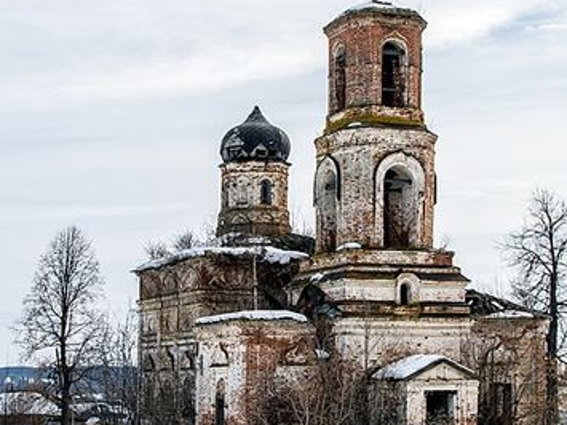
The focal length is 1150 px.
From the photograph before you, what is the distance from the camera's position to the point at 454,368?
99.0ft

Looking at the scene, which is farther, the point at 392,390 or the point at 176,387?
the point at 176,387

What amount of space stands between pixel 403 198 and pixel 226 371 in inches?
283

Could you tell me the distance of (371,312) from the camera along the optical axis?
3114cm

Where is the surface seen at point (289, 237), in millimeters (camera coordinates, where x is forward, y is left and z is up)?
(38317, -206, -818)

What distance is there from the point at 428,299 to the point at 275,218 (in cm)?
867

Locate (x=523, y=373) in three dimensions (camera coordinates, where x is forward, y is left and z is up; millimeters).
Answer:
(34158, -6929, -4651)

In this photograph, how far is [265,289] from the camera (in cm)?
3617

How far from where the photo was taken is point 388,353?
3130cm

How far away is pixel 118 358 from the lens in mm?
48030

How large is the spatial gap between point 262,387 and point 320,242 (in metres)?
5.40

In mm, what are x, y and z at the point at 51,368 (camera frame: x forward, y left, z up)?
(38395, 7756, -5226)

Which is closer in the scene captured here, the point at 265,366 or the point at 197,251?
the point at 265,366

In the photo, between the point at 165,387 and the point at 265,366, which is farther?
the point at 165,387

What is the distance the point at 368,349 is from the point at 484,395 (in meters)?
4.40

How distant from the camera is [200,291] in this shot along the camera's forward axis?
117ft

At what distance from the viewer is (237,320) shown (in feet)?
98.9

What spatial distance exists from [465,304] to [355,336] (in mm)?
3512

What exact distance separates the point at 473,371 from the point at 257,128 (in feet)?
40.6

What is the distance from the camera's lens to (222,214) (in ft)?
130

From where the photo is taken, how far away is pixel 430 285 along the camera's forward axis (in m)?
32.1
